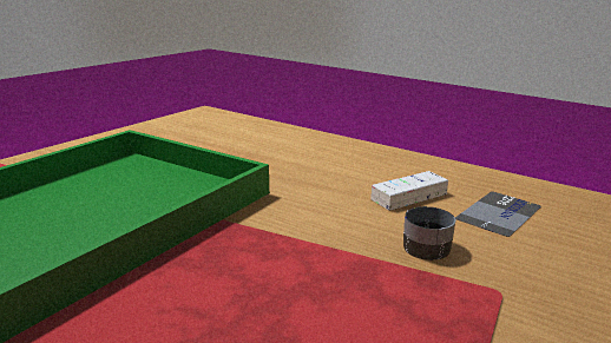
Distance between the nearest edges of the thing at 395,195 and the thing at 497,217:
0.032 meters
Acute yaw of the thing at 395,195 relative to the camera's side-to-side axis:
30°
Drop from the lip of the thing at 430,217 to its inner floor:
0.022 meters
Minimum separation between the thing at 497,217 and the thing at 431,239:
0.045 meters
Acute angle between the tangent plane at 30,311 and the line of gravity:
0°
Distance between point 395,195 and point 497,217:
0.099 meters
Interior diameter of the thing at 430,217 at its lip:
0.039 meters
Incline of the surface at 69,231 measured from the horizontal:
0°
